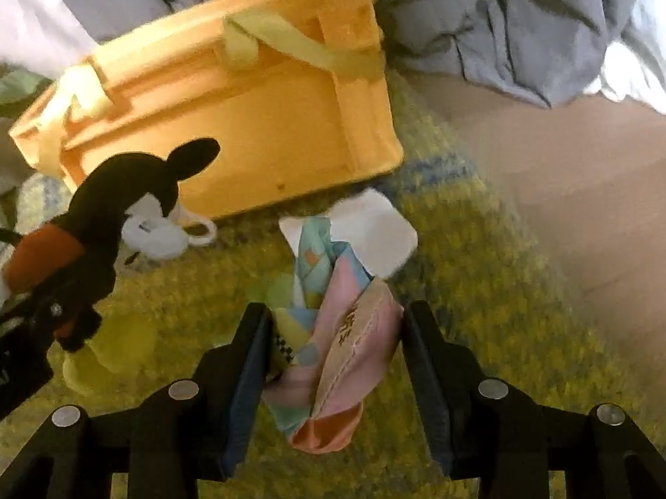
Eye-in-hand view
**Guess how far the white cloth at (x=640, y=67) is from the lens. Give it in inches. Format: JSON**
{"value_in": 12.8}

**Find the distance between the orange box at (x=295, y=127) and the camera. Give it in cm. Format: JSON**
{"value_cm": 28.7}

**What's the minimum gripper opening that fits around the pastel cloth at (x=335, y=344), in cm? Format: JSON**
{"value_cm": 3.3}

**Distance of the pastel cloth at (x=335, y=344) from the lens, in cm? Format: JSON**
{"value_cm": 9.9}

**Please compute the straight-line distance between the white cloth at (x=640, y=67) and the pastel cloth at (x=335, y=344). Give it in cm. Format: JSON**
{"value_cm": 43.0}

